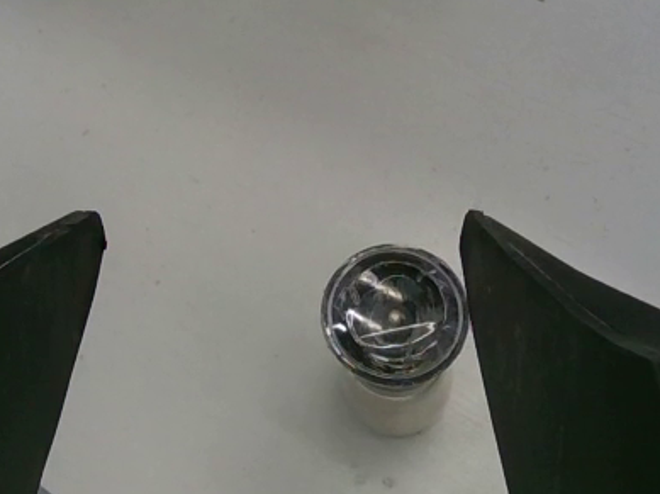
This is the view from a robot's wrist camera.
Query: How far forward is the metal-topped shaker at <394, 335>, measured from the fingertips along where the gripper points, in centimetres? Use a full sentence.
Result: Depth-wise, along the approach, the metal-topped shaker at <394, 335> lies in front of the fingers by 3.7 centimetres.
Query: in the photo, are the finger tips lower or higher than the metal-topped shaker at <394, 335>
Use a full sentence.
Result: In the photo, the finger tips appear higher than the metal-topped shaker at <394, 335>.
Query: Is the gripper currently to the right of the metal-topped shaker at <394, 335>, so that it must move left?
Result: no
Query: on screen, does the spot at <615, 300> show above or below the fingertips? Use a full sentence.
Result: The spot at <615, 300> appears below the fingertips in the camera image.
